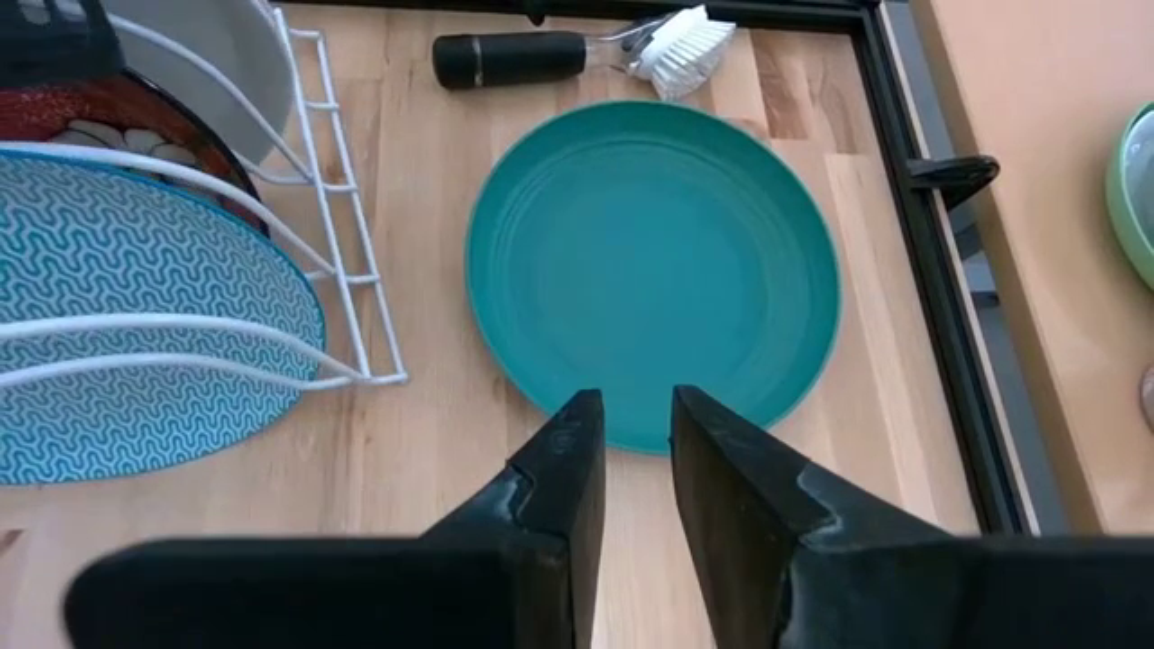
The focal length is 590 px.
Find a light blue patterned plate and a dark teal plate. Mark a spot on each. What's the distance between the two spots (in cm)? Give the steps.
Light blue patterned plate: at (118, 246), depth ≈ 22.2 cm
Dark teal plate: at (651, 260), depth ≈ 42.0 cm
Gap in the image plane ≈ 22.9 cm
Depth gap = 42.0 - 22.2 = 19.8 cm
Straight-line distance = √(gap in the image plane² + depth gap²) = √(22.9² + 19.8²) = 30.3 cm
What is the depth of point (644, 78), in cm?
47.4
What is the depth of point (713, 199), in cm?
43.7
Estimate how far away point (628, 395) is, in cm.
38.7
